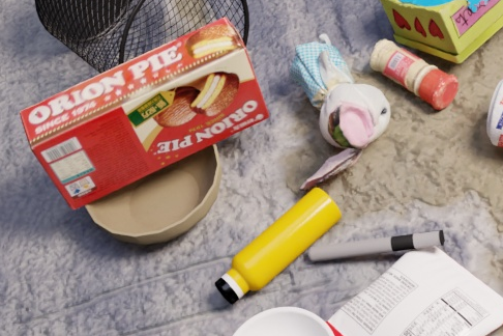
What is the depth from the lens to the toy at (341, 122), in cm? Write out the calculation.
Edges: (321, 34), (333, 177)
Physical size across the view: about 16.2 cm
Size in pixels = sqrt((333 - 321)^2 + (177 - 34)^2) = 144 px
Focal length: about 950 px
Depth = focal length * physical size / size in pixels = 950 * 16.2 / 144 = 106.9 cm
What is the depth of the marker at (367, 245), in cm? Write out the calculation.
Edges: (307, 255), (444, 238)
Physical size across the view: about 14.0 cm
Size in pixels = sqrt((444 - 307)^2 + (255 - 238)^2) = 138 px
Depth = focal length * physical size / size in pixels = 950 * 14.0 / 138 = 96.4 cm
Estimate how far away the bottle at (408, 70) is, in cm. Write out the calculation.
Edges: (373, 48), (453, 99)
Physical size across the view: about 11.0 cm
Size in pixels = sqrt((453 - 373)^2 + (99 - 48)^2) = 95 px
Depth = focal length * physical size / size in pixels = 950 * 11.0 / 95 = 110.0 cm
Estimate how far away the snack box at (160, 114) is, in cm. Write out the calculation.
Edges: (38, 161), (251, 60)
Physical size across the view: about 24.8 cm
Size in pixels = sqrt((251 - 38)^2 + (161 - 60)^2) = 236 px
Depth = focal length * physical size / size in pixels = 950 * 24.8 / 236 = 99.8 cm
